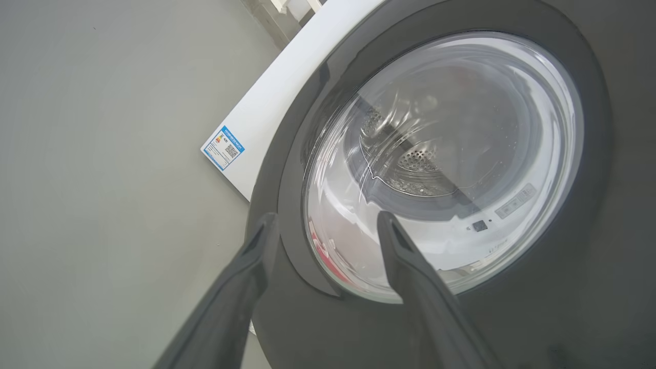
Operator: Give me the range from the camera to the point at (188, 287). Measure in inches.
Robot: 19.8 in.
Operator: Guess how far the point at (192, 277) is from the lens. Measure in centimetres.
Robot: 51.7 cm.
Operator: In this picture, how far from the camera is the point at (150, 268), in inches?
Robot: 18.5 in.
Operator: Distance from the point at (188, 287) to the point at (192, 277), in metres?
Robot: 0.022 m.
